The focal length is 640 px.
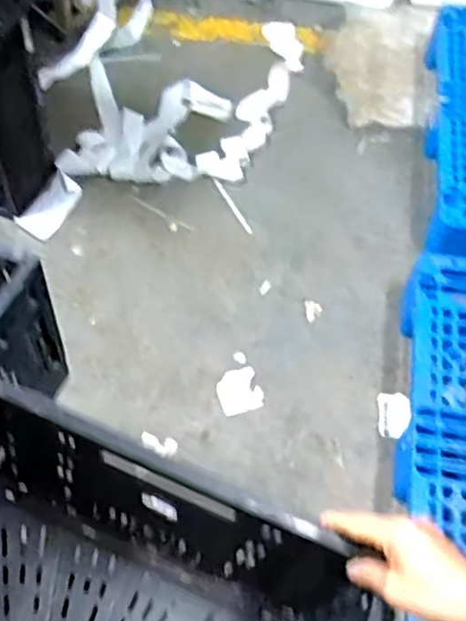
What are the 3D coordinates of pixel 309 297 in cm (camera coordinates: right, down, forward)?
(19.2, -3.0, 172.5)

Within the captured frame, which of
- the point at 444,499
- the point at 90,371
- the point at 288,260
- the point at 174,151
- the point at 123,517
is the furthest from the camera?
the point at 174,151

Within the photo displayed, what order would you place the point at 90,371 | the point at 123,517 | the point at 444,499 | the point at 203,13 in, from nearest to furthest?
the point at 123,517 < the point at 444,499 < the point at 90,371 < the point at 203,13

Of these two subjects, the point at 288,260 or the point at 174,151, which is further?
the point at 174,151

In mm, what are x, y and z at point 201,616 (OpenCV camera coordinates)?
(-33, 327, 654)

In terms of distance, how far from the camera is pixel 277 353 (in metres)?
1.599

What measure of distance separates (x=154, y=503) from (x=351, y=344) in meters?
1.109

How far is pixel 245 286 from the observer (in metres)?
1.731

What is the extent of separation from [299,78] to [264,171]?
421mm

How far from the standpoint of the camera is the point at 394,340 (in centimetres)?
161.1

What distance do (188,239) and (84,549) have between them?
1.239 m

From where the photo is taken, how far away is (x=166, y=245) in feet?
5.887

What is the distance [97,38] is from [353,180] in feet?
3.332

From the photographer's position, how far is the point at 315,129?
2088mm

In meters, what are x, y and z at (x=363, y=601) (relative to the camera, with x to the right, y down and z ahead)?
(0.107, 0.242, 0.526)

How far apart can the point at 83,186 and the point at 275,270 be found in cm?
62.1

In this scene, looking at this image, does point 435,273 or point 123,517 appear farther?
point 435,273

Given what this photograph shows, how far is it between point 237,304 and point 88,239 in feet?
1.493

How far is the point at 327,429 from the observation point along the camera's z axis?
1.466 meters

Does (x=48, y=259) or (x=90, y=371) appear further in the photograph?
(x=48, y=259)

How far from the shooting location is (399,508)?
1.375m

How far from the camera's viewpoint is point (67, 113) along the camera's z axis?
207.9 centimetres

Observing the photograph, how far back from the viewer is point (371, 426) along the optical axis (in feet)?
4.884
